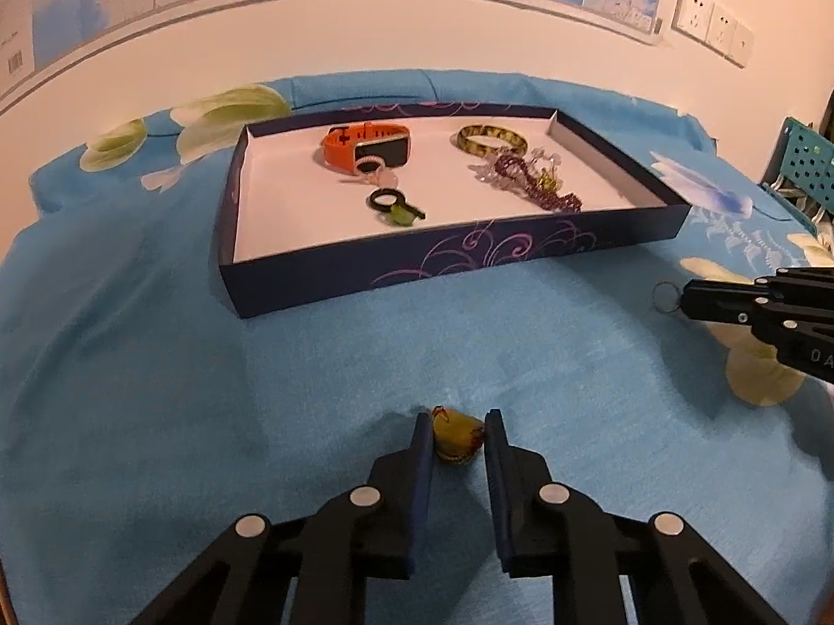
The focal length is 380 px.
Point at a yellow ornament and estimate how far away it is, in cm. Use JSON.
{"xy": [456, 439], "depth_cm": 12.0}
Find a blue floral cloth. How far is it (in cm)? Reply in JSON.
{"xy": [146, 374], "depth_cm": 12.4}
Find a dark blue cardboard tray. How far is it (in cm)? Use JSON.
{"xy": [452, 263], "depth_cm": 18.3}
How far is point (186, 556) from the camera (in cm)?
8.4
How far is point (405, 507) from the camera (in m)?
0.078
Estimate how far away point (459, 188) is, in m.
0.244
